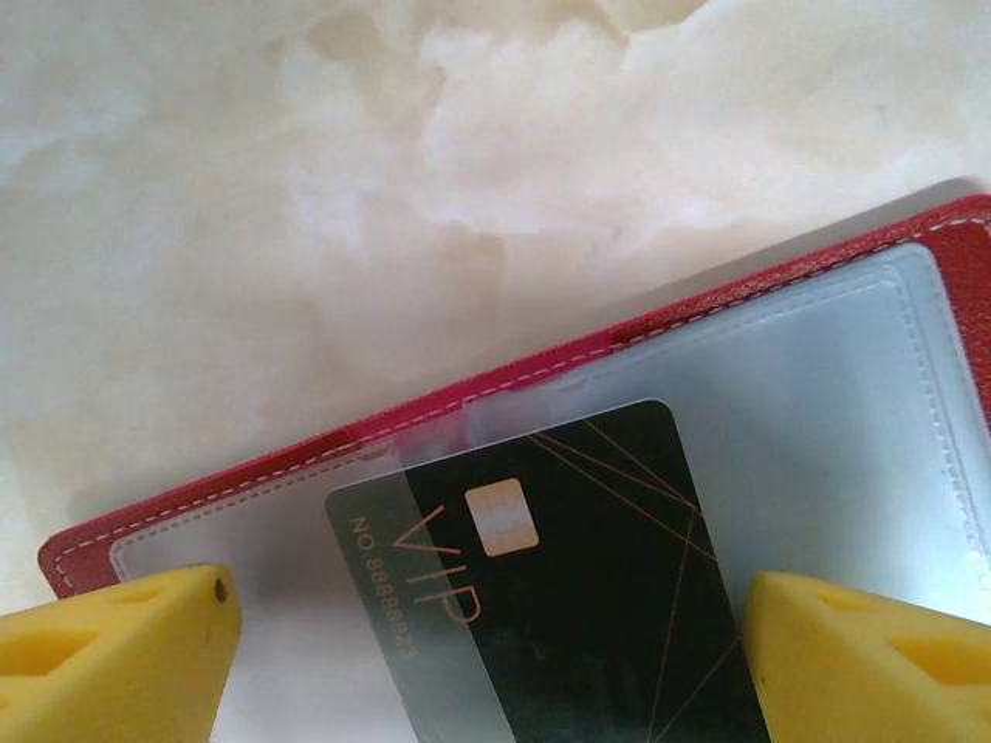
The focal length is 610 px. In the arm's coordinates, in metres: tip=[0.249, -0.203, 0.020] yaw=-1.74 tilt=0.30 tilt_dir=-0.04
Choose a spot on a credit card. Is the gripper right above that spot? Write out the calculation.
Credit card: at (573, 588)
Going straight down, the gripper lands at: (490, 594)
Error right in the image ≈ 0.013 m
Error up in the image ≈ 0.001 m
Image right, in the arm's axes = (cos(yaw), sin(yaw)) = (cos(-1.74), sin(-1.74)) = (-0.168, -0.986)
Image up, in the arm's axes = (-sin(yaw), cos(yaw)) = (0.986, -0.168)
Move = error right · image right + error up · image up = 0.013 · (-0.168, -0.986) + 0.001 · (0.986, -0.168) = (-0.001, -0.013) m
Target = tip + move = (0.249, -0.203) + (-0.001, -0.013) = (0.248, -0.216) m
Length of the move = √((-0.001)² + (-0.013)²) = 0.013 m
Lined up (within 0.02 m)? 0.013 < 0.02, so yes
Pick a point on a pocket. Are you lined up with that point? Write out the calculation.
Pocket: at (836, 449)
Going straight down, the gripper lands at: (490, 594)
Error right in the image ≈ 0.052 m
Error up in the image ≈ 0.024 m
Image right, in the arm's axes = (cos(yaw), sin(yaw)) = (cos(-1.74), sin(-1.74)) = (-0.168, -0.986)
Image up, in the arm's axes = (-sin(yaw), cos(yaw)) = (0.986, -0.168)
Move = error right · image right + error up · image up = 0.052 · (-0.168, -0.986) + 0.024 · (0.986, -0.168) = (0.015, -0.055) m
Target = tip + move = (0.249, -0.203) + (0.015, -0.055) = (0.264, -0.258) m
Length of the move = √(0.015² + (-0.055)²) = 0.057 m
Lined up (within 0.02 m)? 0.057 ≥ 0.02, so no
